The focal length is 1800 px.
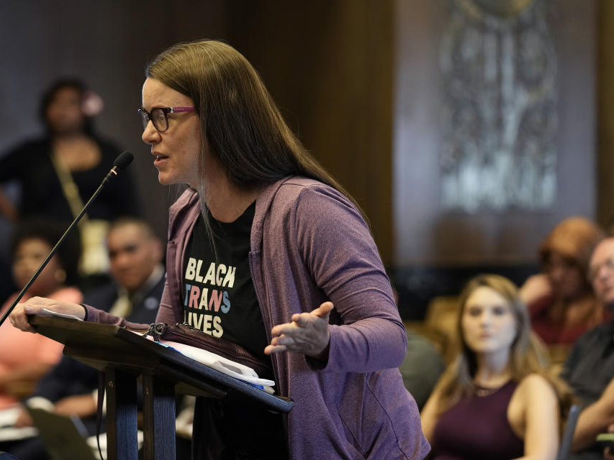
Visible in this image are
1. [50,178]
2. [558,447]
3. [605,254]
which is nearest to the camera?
[558,447]

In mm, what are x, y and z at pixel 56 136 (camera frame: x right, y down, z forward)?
(-1492, -555, 10748)

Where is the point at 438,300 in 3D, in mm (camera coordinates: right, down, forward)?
(738, 395, 10165)

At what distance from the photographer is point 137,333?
2931 mm

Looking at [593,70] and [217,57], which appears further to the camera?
[593,70]

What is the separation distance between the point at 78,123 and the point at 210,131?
7.47 metres

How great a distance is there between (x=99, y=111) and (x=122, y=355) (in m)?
9.55

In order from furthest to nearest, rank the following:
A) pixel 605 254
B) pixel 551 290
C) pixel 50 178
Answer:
pixel 50 178 → pixel 551 290 → pixel 605 254

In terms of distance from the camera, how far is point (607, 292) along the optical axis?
6271mm

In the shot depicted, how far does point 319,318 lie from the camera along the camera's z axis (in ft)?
9.14

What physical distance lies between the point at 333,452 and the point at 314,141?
8455 millimetres

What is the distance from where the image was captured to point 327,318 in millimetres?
2809

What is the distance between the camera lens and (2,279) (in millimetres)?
11771

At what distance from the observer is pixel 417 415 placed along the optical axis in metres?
3.47

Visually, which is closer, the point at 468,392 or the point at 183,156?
the point at 183,156

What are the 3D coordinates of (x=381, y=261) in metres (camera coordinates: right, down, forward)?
(0.13, 0.06, 3.27)

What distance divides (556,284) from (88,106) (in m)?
3.59

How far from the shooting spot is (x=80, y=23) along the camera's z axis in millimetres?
12490

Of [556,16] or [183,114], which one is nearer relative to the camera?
[183,114]

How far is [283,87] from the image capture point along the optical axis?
39.4ft

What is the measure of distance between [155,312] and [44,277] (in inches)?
50.6

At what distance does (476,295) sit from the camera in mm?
6212

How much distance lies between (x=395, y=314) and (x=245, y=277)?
16.1 inches
